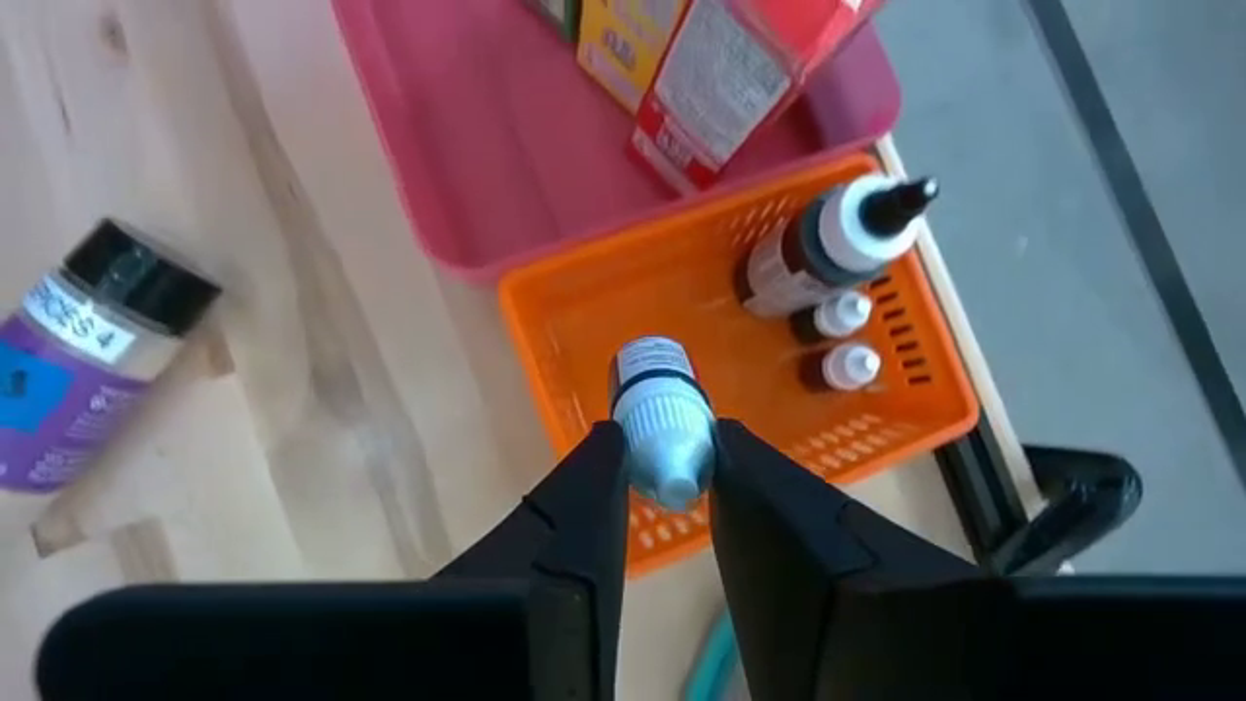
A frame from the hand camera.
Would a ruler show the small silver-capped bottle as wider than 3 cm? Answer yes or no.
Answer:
no
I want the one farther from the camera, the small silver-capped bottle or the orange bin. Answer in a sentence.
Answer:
It would be the orange bin.
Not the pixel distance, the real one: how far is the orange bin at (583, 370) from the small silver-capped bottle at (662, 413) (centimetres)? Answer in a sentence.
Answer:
The distance is about 17.4 cm.
